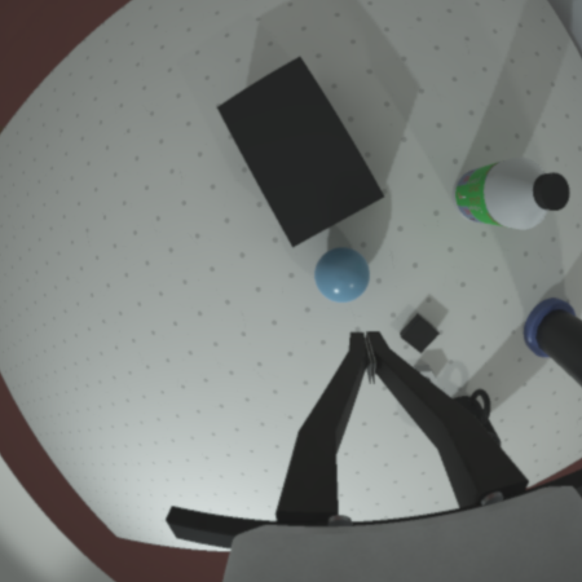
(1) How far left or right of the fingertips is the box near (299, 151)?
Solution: Left 48 millimetres
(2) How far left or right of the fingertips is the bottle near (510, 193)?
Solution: Right 138 millimetres
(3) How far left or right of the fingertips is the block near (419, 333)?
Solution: Right 101 millimetres
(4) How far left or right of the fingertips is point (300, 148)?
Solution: Left 47 millimetres
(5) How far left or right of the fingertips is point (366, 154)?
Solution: Right 31 millimetres
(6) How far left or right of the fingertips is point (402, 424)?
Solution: Right 98 millimetres
